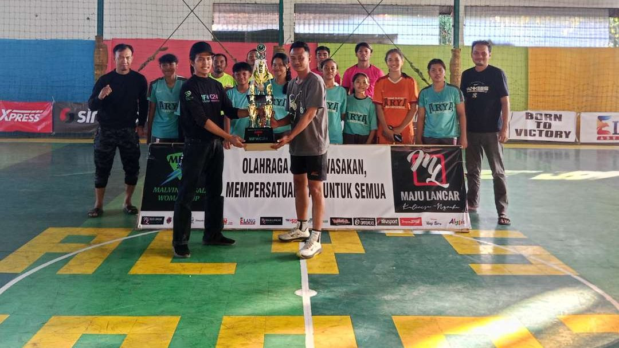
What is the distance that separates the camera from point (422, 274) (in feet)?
18.3

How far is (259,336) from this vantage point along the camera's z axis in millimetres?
4180

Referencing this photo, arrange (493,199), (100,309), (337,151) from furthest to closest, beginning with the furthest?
(493,199)
(337,151)
(100,309)

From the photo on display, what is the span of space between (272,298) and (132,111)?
3.81m

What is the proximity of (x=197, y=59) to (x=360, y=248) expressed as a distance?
252cm

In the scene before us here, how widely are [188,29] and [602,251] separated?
16386 mm

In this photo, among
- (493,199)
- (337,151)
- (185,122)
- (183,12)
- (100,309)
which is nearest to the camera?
(100,309)

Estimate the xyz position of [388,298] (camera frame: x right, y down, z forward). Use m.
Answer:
(0.63, 1.00, 4.93)

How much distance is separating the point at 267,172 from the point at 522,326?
12.3ft

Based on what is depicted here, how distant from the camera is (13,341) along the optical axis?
4031mm

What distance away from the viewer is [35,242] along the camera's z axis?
6504 millimetres

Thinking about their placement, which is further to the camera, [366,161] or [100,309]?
[366,161]

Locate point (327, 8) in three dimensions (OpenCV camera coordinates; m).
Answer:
(0.59, -5.42, 20.23)

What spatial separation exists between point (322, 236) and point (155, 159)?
2188 mm

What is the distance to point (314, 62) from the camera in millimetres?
18391

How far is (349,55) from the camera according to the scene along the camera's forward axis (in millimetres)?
19453

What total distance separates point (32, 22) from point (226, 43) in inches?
252

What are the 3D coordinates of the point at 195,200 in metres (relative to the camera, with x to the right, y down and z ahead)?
(-1.34, 0.31, 7.29)

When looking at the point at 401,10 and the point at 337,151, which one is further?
the point at 401,10

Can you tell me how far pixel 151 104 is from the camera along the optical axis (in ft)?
25.1

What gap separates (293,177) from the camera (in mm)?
7059

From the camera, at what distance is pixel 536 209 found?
8.43m

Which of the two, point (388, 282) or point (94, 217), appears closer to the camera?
point (388, 282)
